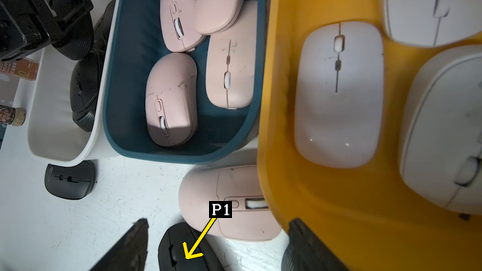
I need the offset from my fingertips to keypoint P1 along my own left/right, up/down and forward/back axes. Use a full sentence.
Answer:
The three-part move needed to put the fingertips on keypoint P1 is 30 millimeters left, 92 millimeters down and 38 millimeters forward.
